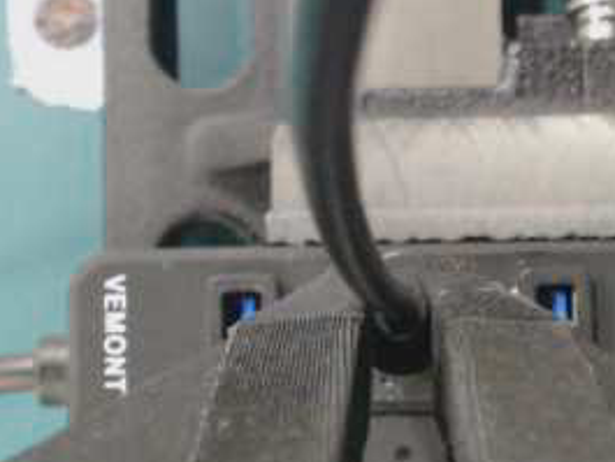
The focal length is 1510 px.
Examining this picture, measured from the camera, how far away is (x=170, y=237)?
0.822ft

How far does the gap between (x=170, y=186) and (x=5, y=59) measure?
41mm

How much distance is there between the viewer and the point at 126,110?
9.95 inches

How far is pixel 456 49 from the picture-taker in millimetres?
232

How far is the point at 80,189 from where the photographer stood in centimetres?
26.2

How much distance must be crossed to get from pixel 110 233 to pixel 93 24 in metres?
0.039

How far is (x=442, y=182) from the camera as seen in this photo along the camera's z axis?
0.205m

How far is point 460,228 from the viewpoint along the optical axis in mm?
204

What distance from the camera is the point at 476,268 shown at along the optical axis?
20.0 cm

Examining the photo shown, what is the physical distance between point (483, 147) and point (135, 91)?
0.238 feet

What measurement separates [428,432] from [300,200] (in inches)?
1.40

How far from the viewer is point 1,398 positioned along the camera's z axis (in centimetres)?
25.9

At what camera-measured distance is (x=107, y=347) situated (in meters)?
0.202

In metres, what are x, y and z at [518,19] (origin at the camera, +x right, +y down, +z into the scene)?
(0.034, -0.034, 0.243)

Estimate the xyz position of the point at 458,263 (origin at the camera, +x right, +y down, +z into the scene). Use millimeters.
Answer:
(20, 4, 200)

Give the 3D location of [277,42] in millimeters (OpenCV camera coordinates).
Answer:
(-5, -31, 251)

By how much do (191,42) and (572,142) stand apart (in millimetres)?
86

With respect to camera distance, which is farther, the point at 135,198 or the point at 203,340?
the point at 135,198

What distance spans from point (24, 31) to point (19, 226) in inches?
1.34
